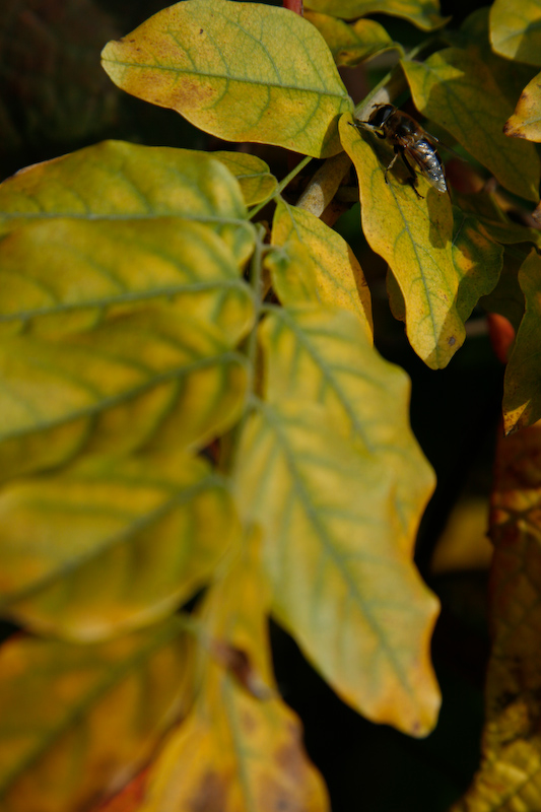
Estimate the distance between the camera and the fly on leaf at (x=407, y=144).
Approx. 12.5 cm.

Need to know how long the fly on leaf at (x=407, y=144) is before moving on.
Approx. 1.4 cm.

